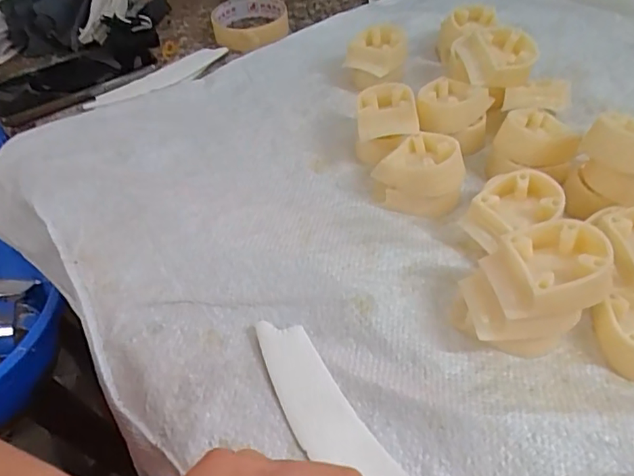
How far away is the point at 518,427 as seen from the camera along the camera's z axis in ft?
0.883

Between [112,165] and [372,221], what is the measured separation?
21.9 cm

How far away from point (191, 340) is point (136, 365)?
0.036 meters

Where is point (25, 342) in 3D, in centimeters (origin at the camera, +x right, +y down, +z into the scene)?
(-24.3, 8.7, 43.0)

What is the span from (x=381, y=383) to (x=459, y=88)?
260 mm

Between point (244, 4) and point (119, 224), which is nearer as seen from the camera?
point (119, 224)

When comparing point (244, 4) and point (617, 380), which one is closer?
point (617, 380)

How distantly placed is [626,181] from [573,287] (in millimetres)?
128

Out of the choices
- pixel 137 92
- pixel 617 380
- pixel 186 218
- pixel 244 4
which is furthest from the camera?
pixel 244 4

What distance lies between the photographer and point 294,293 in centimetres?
33.4

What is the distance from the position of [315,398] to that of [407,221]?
0.152 metres

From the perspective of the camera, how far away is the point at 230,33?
1.827 ft

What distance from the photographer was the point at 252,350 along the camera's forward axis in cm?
31.6

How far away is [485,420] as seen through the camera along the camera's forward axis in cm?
27.4

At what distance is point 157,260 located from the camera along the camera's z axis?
1.156 ft

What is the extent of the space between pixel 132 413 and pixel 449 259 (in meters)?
0.223

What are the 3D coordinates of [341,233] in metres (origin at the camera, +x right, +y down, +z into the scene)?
(0.017, -0.003, 0.364)

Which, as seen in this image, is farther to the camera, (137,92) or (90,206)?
(137,92)

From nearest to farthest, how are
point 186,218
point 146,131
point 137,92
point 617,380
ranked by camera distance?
1. point 617,380
2. point 186,218
3. point 146,131
4. point 137,92

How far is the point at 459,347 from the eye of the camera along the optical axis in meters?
0.310

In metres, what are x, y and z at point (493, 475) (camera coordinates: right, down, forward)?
(0.088, 0.119, 0.261)

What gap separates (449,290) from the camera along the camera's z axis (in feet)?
1.090

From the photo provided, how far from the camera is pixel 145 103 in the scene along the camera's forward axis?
0.488 m
